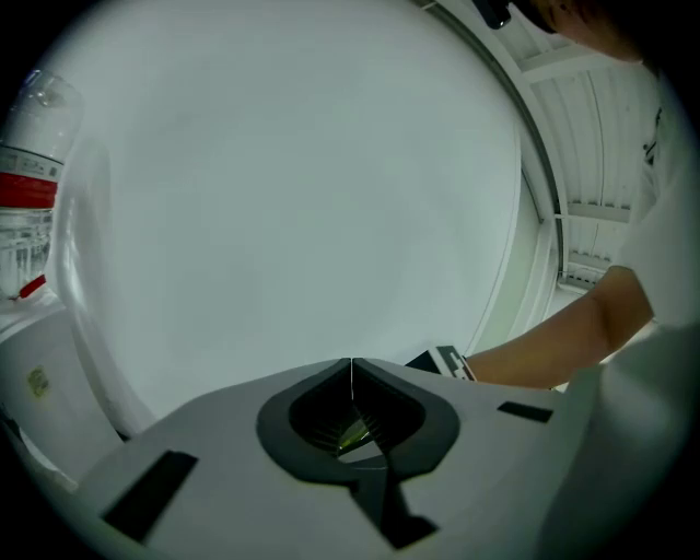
Where along the depth axis is point x=453, y=261, counting from the camera? (in m) No need to be exact.
0.52
quick check: point x=295, y=347 or point x=401, y=291 closer to cam?
point x=295, y=347
Estimate how far point x=401, y=291 lies from point x=479, y=288 in the physical scene. (in m) No need to be exact.
0.47
I want to know how far point x=208, y=303 is from the camera. (in m) No need to be exact.
0.29
